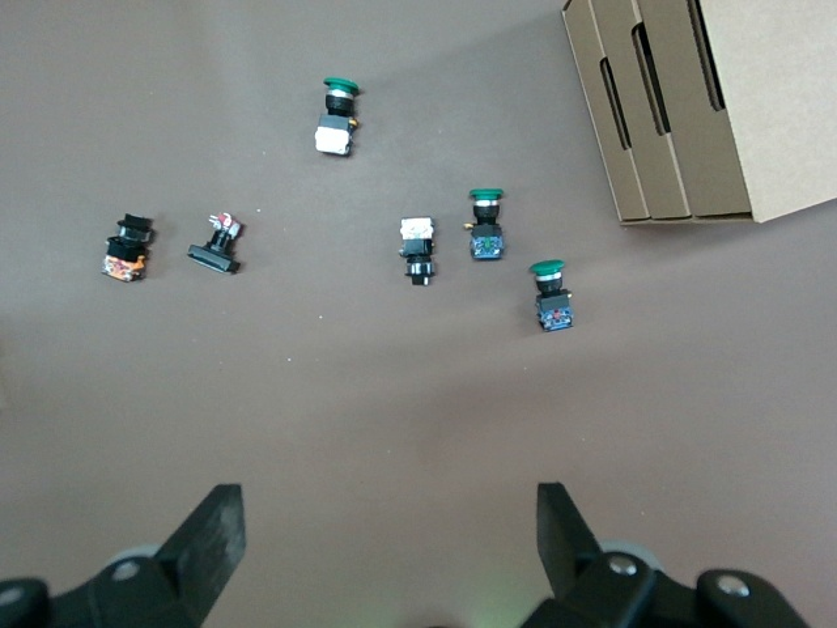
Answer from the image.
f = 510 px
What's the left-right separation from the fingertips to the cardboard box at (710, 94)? Right by 21 centimeters.
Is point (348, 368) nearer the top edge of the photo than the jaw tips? Yes.
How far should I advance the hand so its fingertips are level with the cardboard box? 20 centimeters.
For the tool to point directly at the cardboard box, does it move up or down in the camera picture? Up.
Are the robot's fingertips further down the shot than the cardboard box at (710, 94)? Yes.
